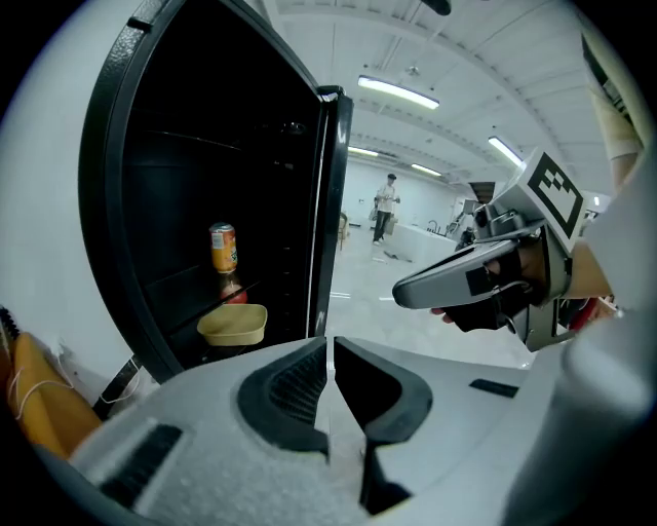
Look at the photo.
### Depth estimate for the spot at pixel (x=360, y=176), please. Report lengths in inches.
172.2

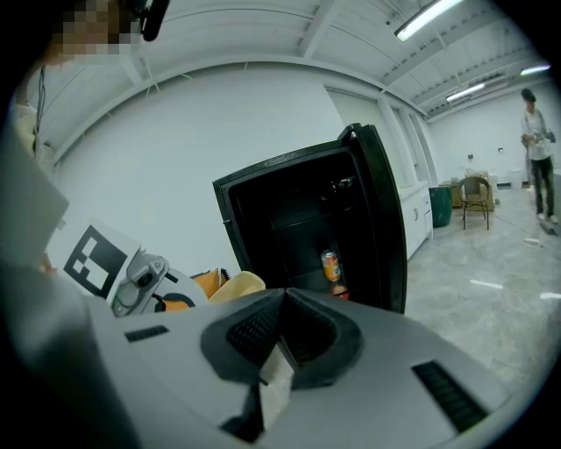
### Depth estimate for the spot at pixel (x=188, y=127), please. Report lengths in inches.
31.9

